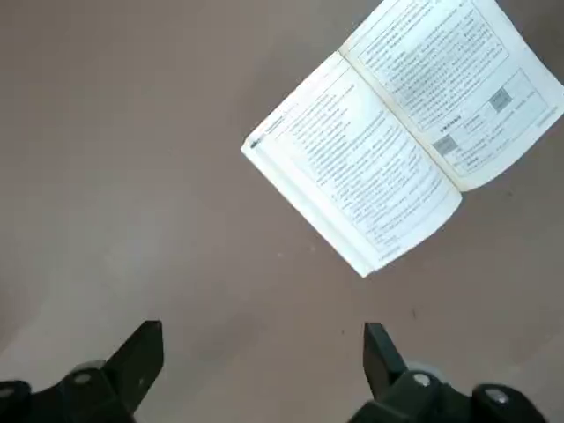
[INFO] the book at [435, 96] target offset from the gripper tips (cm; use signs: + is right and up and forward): [18.0, 15.8, 26.1]
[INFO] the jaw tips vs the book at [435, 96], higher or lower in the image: lower
